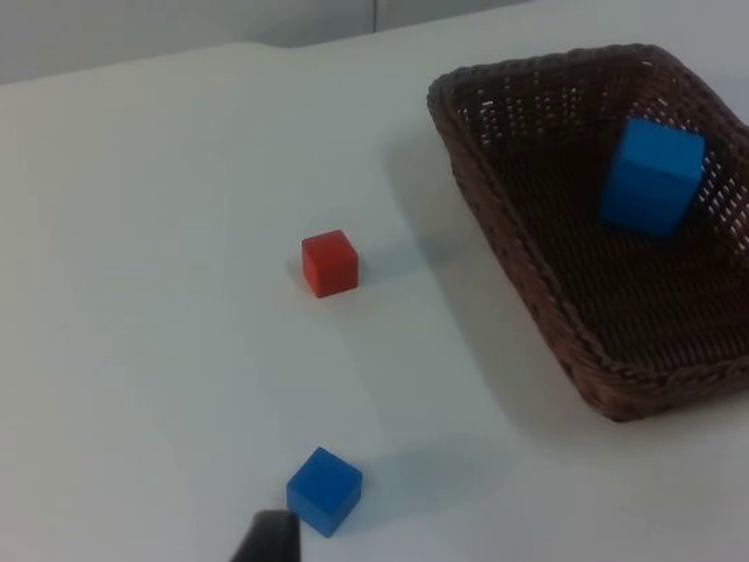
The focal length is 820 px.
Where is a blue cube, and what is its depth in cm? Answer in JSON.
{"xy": [654, 177], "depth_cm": 52.8}
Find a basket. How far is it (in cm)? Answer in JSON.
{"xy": [500, 223], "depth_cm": 49.5}
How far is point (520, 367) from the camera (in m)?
0.50
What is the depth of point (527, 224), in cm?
57.2
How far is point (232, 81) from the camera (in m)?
0.71
